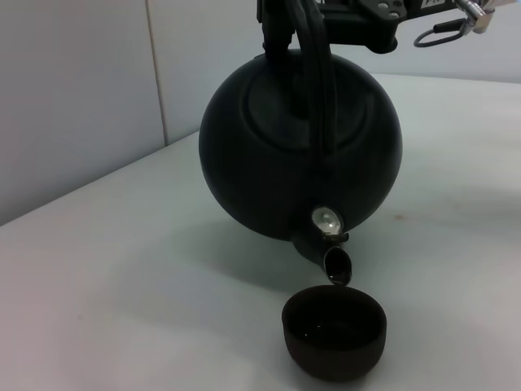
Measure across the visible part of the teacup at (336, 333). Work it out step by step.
Real size ≈ 4.8 cm
Edges: (284, 333), (386, 333)
Size in pixels = 386 - 284 = 102 px
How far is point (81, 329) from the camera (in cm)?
29.2
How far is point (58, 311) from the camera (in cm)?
30.8
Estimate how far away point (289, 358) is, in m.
0.261
